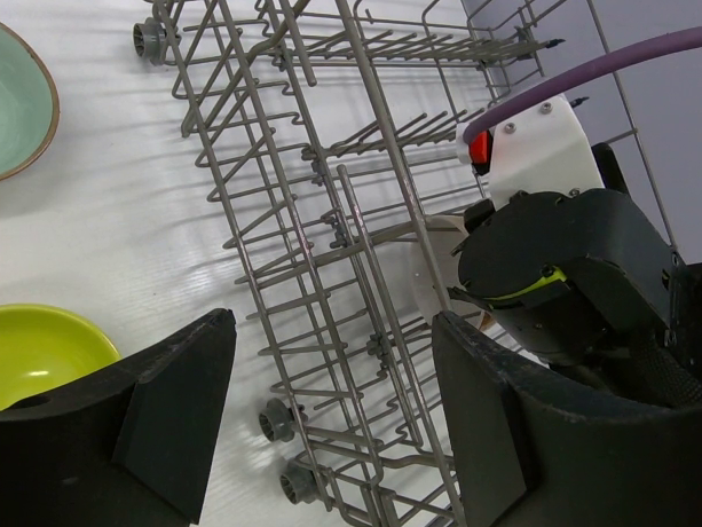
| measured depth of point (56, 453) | 0.06 metres |
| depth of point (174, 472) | 0.10 metres |
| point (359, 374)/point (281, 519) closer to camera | Point (281, 519) |
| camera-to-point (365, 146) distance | 0.46 metres |
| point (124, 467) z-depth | 0.07 metres |
